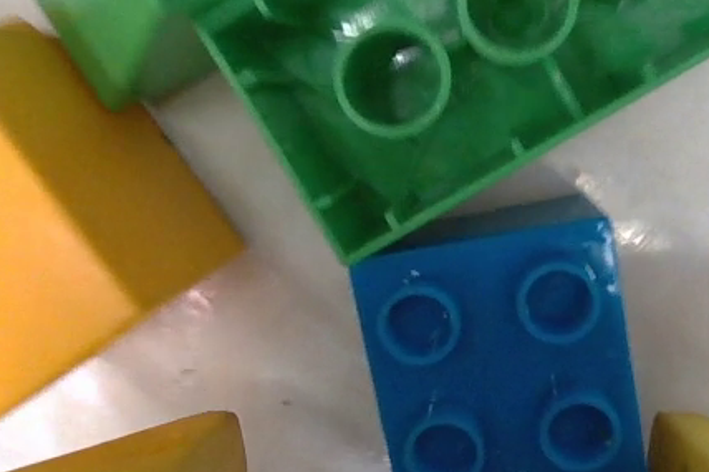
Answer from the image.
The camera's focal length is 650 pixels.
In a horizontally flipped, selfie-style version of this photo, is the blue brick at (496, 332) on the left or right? left
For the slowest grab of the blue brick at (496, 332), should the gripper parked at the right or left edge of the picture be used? left
